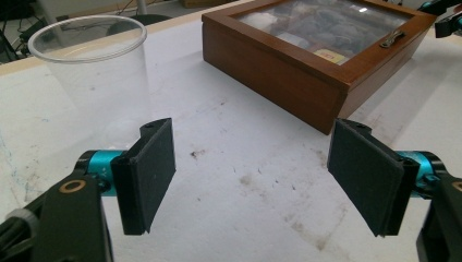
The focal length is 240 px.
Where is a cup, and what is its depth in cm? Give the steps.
Position in the image: (88, 46)
Endpoints: (70, 98), (143, 48)
Apparent size = √((143 - 70)² + (98 - 48)²) = 88 px
Actual size ≈ 5.9 cm
Depth = focal length · actual size / apparent size = 240 · 5.9 / 88 = 16.1 cm
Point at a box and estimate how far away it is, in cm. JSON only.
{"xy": [305, 49], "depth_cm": 24.8}
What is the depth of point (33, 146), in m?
0.207
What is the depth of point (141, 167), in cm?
7.5
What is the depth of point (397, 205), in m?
0.073
